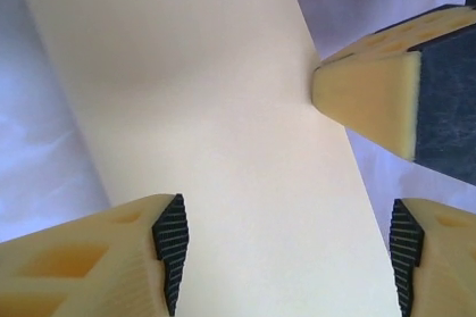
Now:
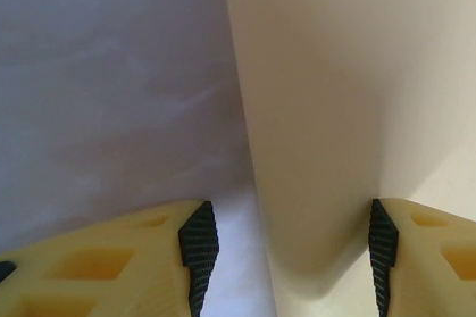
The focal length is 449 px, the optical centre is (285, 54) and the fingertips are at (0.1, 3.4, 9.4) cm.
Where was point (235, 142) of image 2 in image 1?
[84, 166]
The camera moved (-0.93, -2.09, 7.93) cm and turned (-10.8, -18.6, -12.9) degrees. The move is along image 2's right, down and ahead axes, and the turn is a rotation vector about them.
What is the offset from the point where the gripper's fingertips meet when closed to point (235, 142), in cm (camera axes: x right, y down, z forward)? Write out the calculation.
Match in image 1: (84, 166)
Lens distortion: small
Without the rotation = (84, 166) rotated by (10.8, 18.6, 12.9) degrees = (235, 46)
Parallax in y = 46 - 142 = -96 px
Pixels from centre = 46 - 54 = -8 px
Depth = (focal length · move down - pixels from centre · move ahead) / parallax = (449 · (-2.09) - (-8) · 7.93) / (-96) = (-938.41 - (-63.44)) / (-96) = -874.97 / (-96) = 9.1 cm
Right of the camera = (x - centre x) · depth / focal length = (235 - 285) · 9.1 / 449 = -1.0 cm
Down from the camera = (y - centre y) · depth / focal length = (142 - 54) · 9.1 / 449 = 1.8 cm
Offset = (right, down, depth) - fingertips = (-1.0, 1.8, 9.1) - (0.1, 3.4, 9.4) = (-1.1, -1.6, -0.3) cm
Is that point where the fingertips would close? maybe
